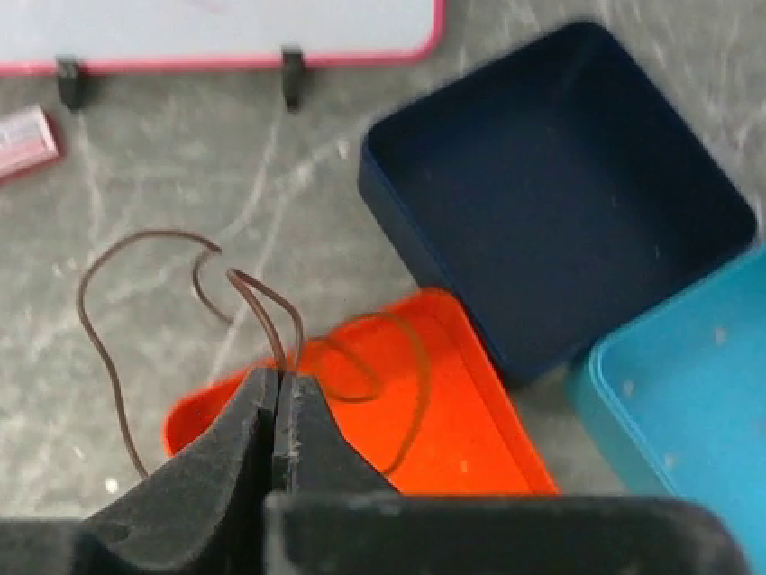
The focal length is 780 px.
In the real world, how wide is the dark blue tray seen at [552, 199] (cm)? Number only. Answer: 19.3
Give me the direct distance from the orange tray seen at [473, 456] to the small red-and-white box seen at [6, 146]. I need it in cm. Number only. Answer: 36.5
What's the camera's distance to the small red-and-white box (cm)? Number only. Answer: 52.3
